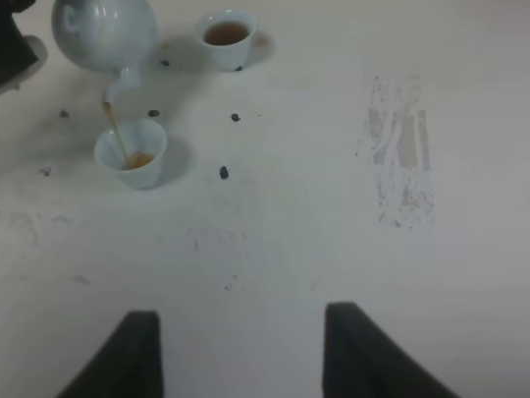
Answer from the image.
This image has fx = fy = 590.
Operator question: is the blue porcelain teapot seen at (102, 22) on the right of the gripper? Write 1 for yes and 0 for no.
0
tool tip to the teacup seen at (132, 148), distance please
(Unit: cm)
Approximately 38 cm.
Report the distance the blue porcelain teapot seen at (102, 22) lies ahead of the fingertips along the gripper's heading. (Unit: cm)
Estimated 31 cm.
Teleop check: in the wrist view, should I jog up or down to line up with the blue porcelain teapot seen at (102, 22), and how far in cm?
2 cm up relative to the gripper axis.
